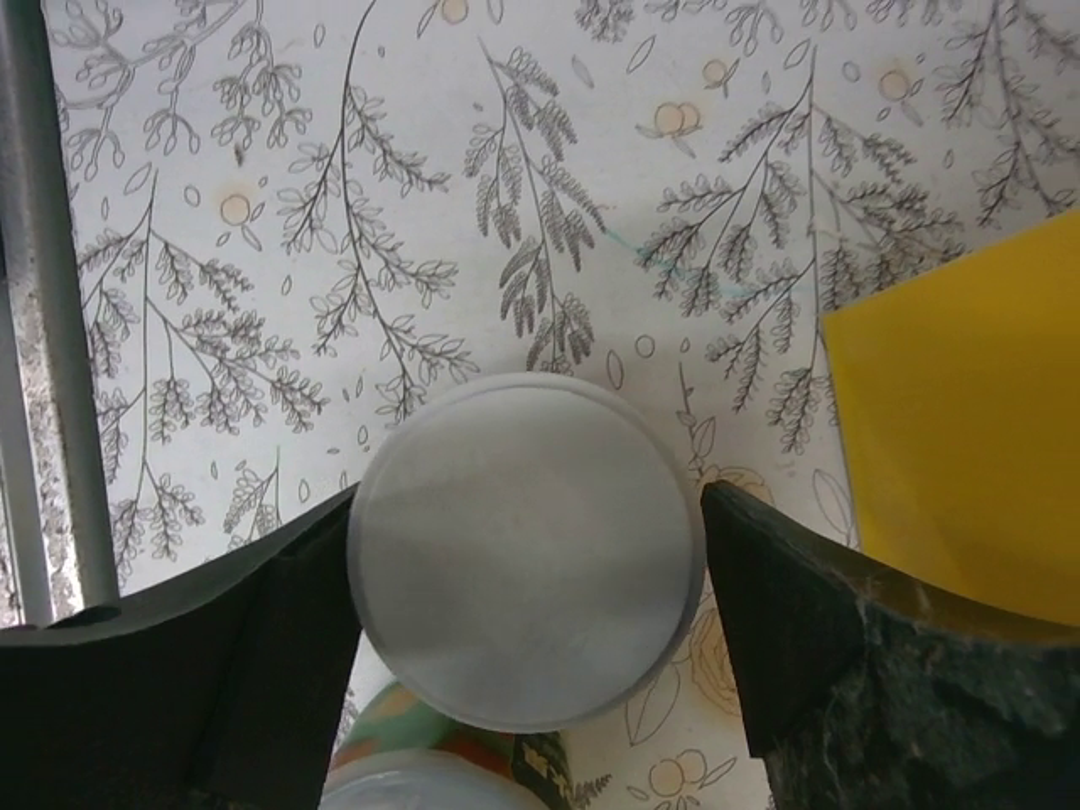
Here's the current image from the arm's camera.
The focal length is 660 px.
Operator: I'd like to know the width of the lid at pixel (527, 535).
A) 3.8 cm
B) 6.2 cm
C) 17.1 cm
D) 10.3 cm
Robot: B
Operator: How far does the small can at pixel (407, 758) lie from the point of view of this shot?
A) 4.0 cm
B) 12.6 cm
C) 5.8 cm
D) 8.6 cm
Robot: B
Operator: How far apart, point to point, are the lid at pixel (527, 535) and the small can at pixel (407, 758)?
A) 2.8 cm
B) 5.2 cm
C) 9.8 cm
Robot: B
